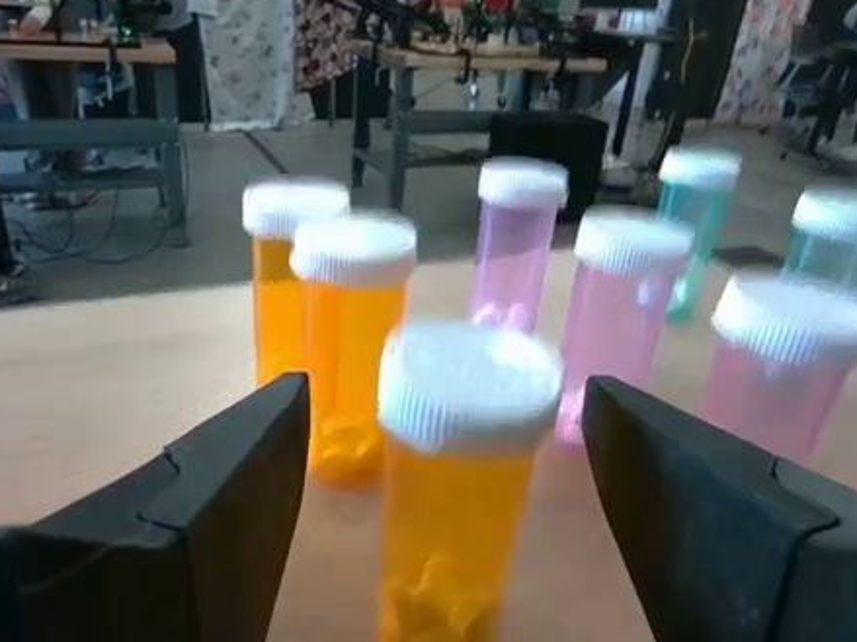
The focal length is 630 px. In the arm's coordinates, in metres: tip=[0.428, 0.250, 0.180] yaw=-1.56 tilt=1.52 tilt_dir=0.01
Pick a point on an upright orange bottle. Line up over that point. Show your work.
Upright orange bottle: at (453, 477)
Where the gripper would land: (460, 406)
Error right in the image ≈ -0.003 m
Error up in the image ≈ -0.024 m
Image right, in the arm's axes = (cos(yaw), sin(yaw)) = (cos(-1.56), sin(-1.56)) = (0.011, -1.000)
Image up, in the arm's axes = (-sin(yaw), cos(yaw)) = (1.000, 0.011)
Move = error right × image right + error up × image up = -0.003 × (0.011, -1.000) + (-0.024) × (1.000, 0.011) = (-0.024, 0.003) m
Goal = tip + move = (0.428, 0.250) + (-0.024, 0.003) = (0.404, 0.253) m
Distance to move = √((-0.024)² + 0.003²) = 0.024 m
Lined up to begin with (within 0.02 m)? 0.024 ≥ 0.02, so no
